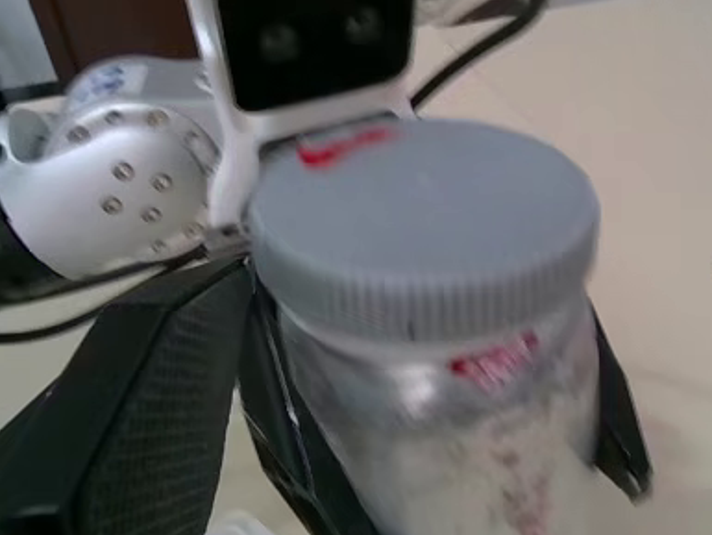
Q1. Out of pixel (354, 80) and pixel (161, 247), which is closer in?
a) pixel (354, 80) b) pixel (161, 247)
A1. a

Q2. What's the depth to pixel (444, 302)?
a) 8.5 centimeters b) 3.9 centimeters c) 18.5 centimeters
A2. a

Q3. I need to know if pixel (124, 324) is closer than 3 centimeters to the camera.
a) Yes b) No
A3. b

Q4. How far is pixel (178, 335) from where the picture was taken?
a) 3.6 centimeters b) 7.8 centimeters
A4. b

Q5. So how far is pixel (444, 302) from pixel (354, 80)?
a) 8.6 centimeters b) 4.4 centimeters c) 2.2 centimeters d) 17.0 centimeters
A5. a

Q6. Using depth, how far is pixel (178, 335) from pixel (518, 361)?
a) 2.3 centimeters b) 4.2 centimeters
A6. b

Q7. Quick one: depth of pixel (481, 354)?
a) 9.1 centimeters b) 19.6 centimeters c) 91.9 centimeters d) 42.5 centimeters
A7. a

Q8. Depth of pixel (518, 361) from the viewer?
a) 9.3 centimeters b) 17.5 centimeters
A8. a

